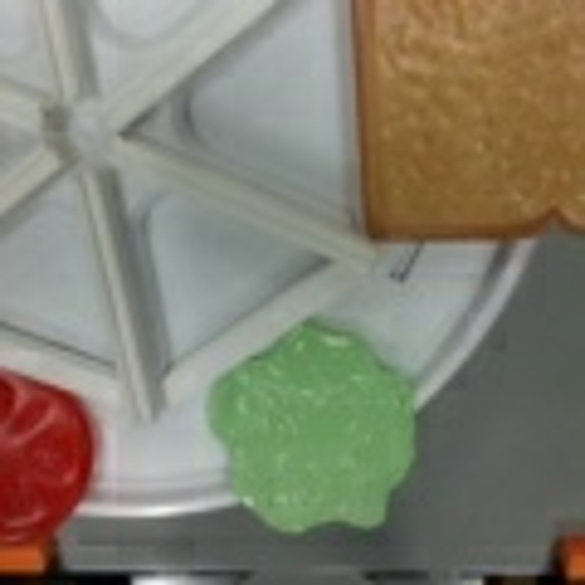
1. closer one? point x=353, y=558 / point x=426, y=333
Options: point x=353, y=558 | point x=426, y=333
point x=426, y=333
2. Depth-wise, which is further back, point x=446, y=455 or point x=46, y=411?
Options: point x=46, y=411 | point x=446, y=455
point x=446, y=455
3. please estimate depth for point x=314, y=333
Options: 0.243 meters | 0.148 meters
0.243 meters
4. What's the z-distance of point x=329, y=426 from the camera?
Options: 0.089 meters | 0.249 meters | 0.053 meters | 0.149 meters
0.249 meters
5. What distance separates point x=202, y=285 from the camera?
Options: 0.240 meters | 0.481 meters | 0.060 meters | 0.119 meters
0.240 meters
